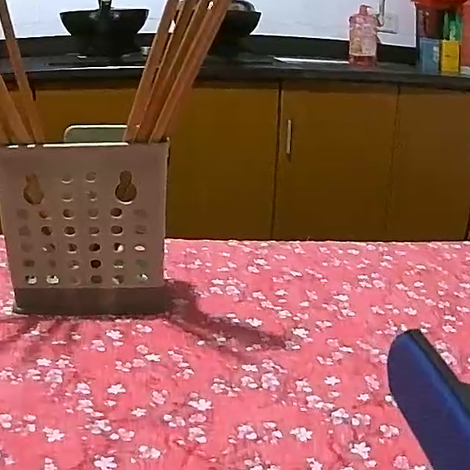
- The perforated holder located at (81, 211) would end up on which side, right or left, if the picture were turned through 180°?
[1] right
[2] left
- 1
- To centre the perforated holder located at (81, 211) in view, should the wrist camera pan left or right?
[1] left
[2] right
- 1
